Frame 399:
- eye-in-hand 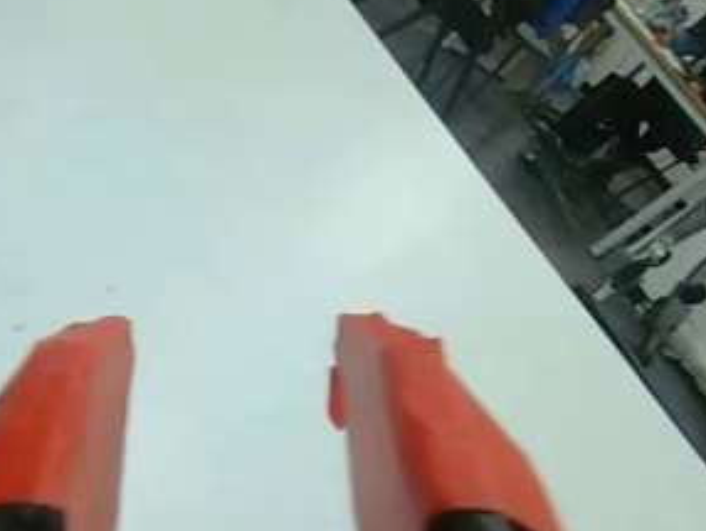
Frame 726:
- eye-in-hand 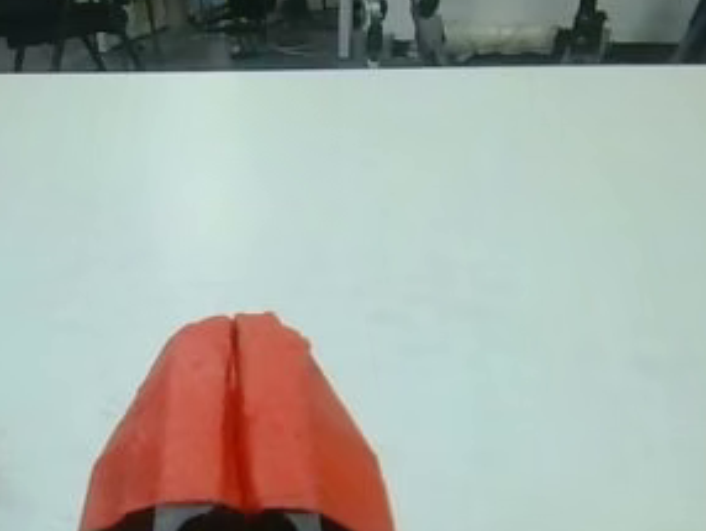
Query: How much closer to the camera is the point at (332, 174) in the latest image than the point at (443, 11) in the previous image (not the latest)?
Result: 287.3 cm
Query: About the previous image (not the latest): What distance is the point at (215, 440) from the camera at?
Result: 23.9 cm
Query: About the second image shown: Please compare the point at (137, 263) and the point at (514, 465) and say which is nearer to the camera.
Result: the point at (514, 465)
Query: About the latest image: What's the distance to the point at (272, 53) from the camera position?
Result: 386.8 cm
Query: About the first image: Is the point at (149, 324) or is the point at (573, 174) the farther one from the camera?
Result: the point at (573, 174)
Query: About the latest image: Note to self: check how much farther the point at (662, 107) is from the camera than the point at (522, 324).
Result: 27.6 cm
